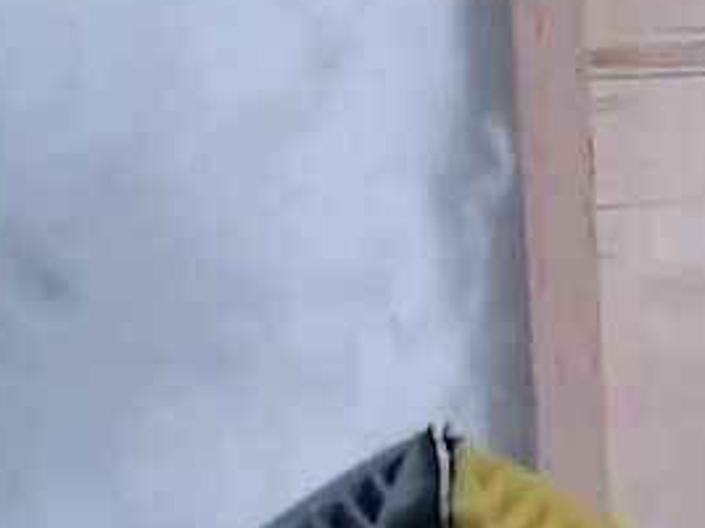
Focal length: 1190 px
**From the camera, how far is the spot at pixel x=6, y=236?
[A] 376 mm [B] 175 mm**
B

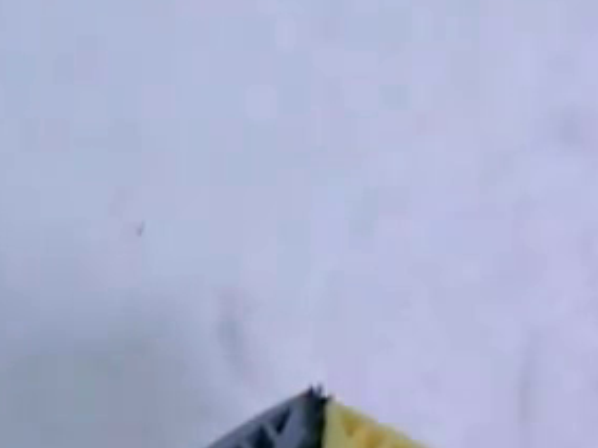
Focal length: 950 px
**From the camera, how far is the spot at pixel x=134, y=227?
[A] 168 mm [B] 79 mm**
A

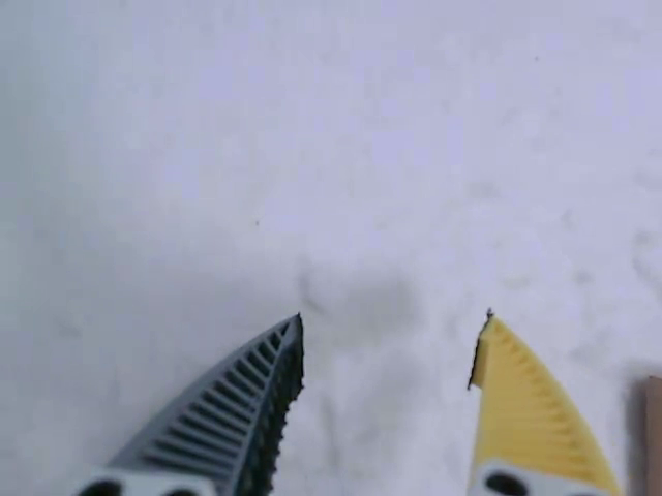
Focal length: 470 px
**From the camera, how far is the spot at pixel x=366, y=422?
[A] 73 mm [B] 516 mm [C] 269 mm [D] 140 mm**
D

